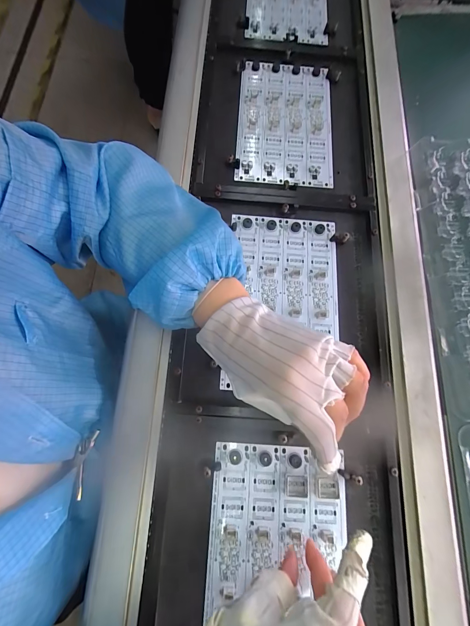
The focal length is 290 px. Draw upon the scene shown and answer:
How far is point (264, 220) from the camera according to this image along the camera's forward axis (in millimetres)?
366

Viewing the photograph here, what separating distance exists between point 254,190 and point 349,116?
0.616ft

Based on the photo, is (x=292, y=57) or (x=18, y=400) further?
(x=292, y=57)

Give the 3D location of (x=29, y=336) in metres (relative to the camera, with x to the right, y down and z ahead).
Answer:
(-0.157, 0.018, 0.222)

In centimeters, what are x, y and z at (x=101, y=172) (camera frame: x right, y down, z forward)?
(-12.4, -13.2, 26.5)

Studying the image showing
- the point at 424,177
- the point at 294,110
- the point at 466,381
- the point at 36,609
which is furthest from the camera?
the point at 294,110

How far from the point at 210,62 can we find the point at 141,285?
1.299ft

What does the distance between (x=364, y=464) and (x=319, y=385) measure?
0.152 m

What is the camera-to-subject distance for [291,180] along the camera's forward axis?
1.237ft

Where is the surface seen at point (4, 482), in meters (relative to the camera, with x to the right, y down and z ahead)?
(-0.159, 0.116, 0.206)

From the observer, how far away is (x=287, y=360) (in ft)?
0.691

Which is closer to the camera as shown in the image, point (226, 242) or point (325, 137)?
point (226, 242)

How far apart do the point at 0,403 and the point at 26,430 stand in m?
0.029

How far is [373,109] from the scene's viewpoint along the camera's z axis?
0.408m

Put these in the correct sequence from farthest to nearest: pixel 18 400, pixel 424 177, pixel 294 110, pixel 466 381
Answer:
pixel 294 110 > pixel 424 177 > pixel 466 381 > pixel 18 400

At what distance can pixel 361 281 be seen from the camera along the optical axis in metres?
0.353

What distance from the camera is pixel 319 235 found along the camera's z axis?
365mm

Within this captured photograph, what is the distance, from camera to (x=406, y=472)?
29.6 centimetres

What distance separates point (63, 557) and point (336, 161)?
1.730 feet

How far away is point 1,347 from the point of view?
0.648 ft

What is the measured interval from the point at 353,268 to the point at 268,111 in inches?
10.21

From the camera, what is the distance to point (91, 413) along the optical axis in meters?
0.292
